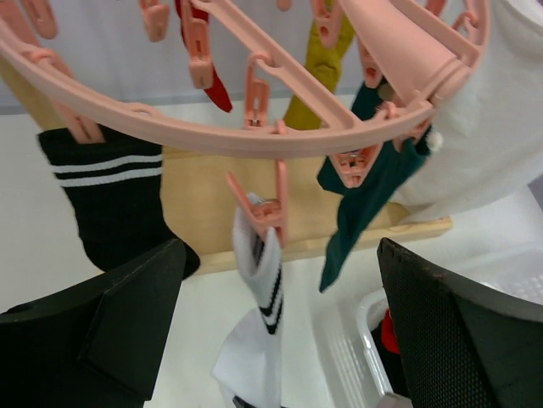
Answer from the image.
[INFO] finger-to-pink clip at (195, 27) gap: 17.1 cm
